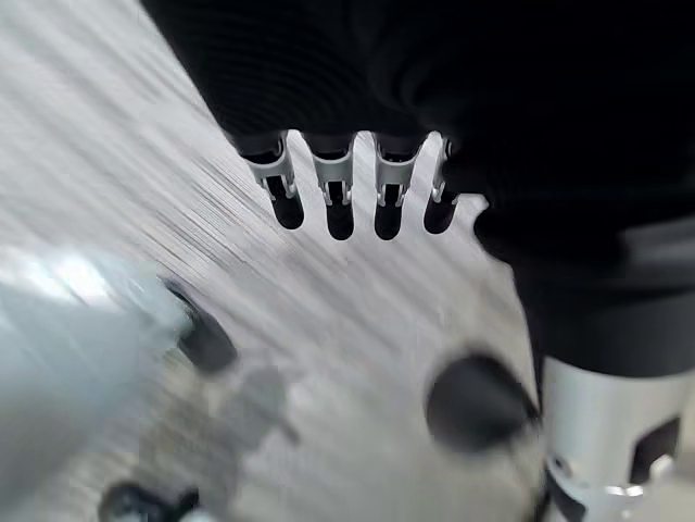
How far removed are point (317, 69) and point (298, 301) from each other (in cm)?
60.7

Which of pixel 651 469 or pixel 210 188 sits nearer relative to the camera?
pixel 651 469

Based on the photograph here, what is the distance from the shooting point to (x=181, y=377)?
0.590m

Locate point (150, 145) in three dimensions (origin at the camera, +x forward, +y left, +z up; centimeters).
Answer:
(58.1, 34.8, 23.0)

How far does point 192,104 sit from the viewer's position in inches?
23.47

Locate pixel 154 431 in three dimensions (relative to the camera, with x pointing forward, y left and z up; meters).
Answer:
(0.580, 0.340, -0.256)

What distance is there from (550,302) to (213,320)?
616mm

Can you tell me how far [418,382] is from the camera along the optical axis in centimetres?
74.6

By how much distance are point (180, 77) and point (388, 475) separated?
34.15 inches

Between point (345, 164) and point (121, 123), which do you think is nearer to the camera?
point (345, 164)

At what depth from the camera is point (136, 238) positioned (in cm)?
57.2

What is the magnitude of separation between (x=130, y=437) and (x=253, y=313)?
0.279m

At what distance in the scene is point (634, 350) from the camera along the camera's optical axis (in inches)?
2.56

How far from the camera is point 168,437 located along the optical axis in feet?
1.929

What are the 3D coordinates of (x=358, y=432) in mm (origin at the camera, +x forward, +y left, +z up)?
(708, -8, -316)

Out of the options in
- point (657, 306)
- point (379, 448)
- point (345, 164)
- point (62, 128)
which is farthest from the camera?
point (379, 448)

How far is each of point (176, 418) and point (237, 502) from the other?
0.202 meters

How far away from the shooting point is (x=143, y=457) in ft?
1.891

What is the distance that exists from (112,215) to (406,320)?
1.880 feet

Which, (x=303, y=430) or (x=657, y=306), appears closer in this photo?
(x=657, y=306)

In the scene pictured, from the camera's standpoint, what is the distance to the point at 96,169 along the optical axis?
22.05 inches

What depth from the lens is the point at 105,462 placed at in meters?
0.558

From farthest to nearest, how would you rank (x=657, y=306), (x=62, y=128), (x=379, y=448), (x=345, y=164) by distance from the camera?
(x=379, y=448), (x=62, y=128), (x=345, y=164), (x=657, y=306)
